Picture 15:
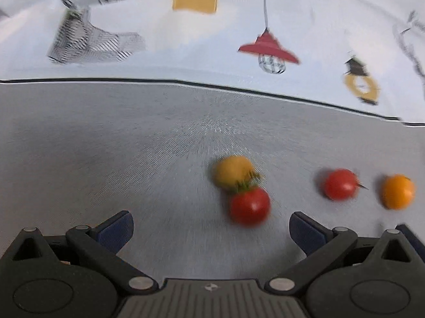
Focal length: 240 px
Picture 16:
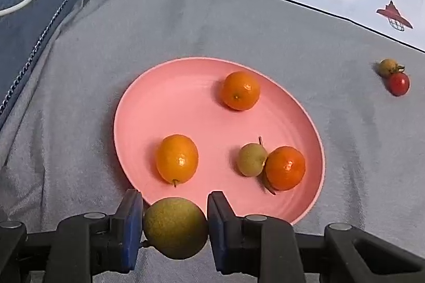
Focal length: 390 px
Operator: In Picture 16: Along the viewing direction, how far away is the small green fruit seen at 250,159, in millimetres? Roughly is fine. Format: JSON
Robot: {"estimate_mm": 332}
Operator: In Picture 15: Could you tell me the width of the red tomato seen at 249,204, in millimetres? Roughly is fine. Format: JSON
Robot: {"estimate_mm": 31}
